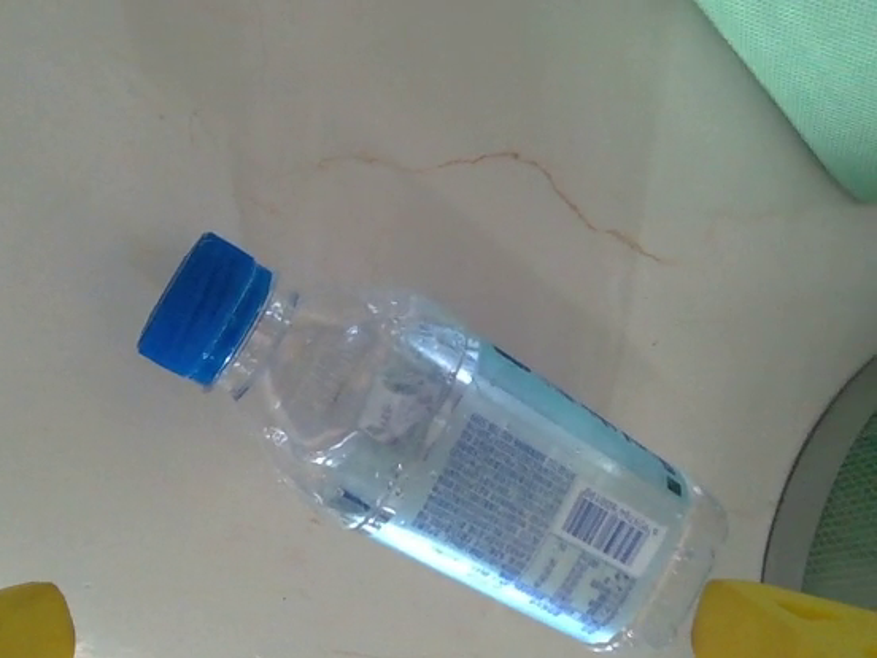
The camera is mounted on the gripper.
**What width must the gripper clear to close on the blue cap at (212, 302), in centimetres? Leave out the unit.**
1.9

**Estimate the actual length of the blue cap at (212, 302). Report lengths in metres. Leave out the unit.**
0.030

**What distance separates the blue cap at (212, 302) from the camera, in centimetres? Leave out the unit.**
13.0

